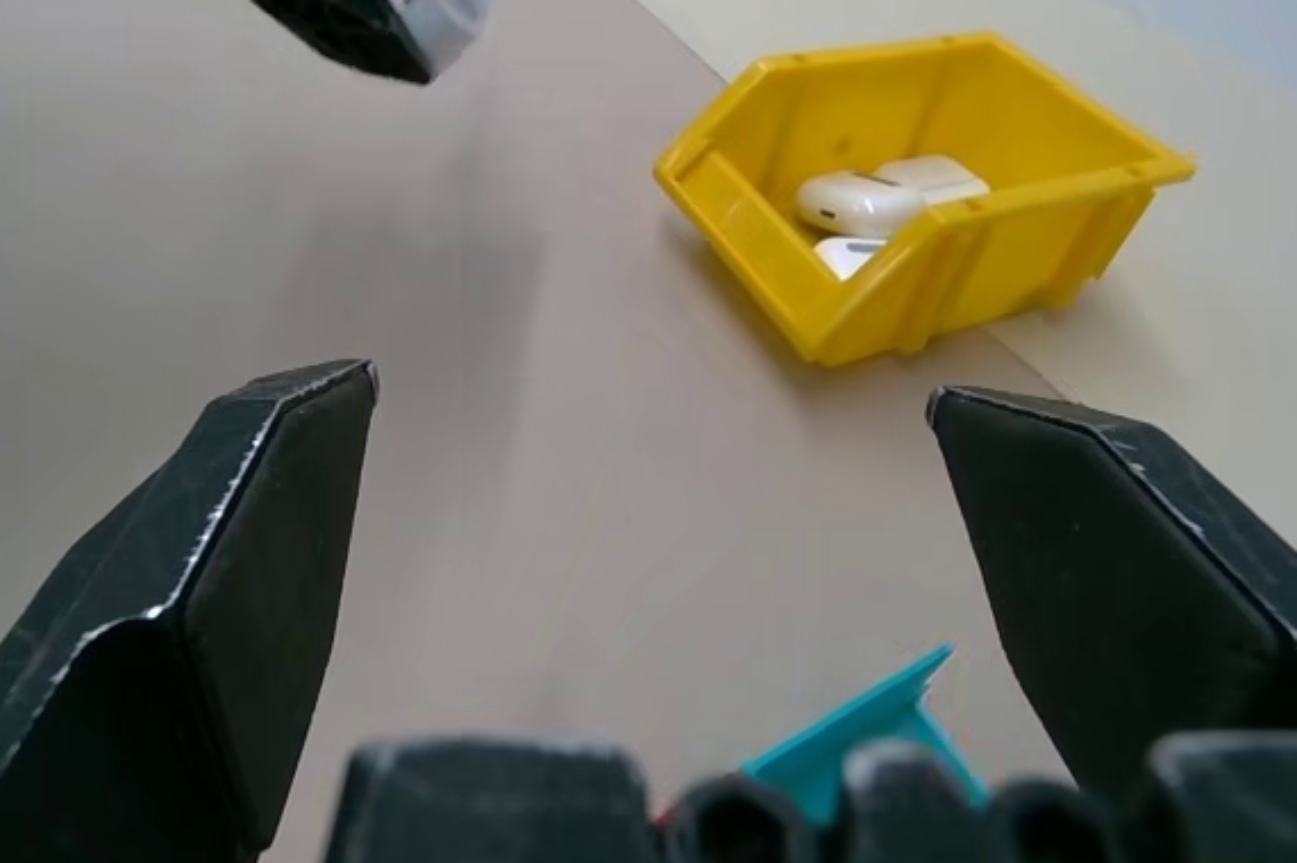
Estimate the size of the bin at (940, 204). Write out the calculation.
Actual size ≈ 14.7 cm
Edges: (791, 55), (1042, 306)
Size in the image = sqrt((1042 - 791)^2 + (306 - 55)^2) = 355 px
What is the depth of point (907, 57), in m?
0.39
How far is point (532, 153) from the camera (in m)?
0.42
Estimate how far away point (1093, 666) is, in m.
0.07
